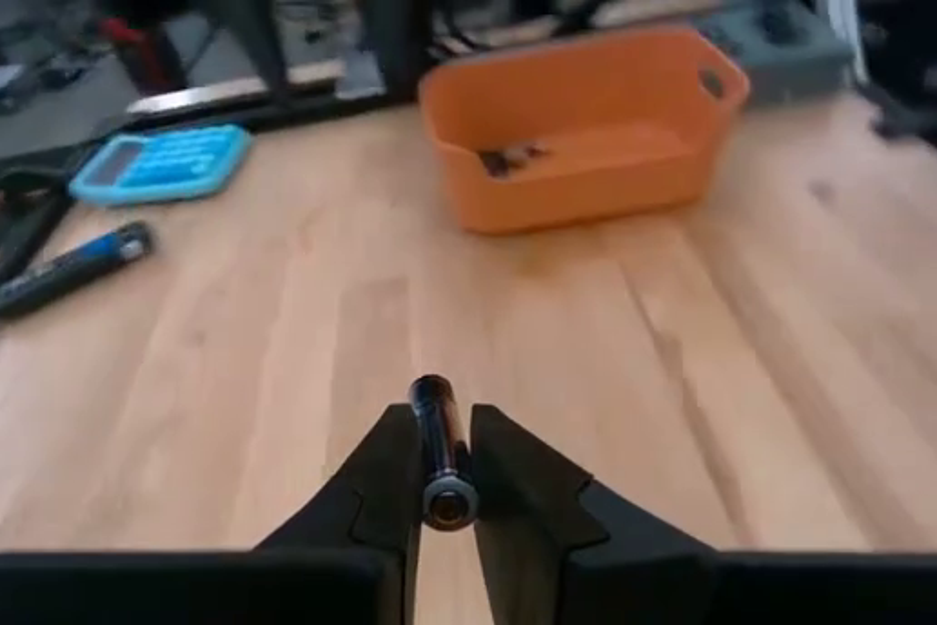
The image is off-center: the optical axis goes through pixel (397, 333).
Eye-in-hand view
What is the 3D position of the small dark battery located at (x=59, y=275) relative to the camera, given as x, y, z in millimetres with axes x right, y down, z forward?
-275, -47, 475
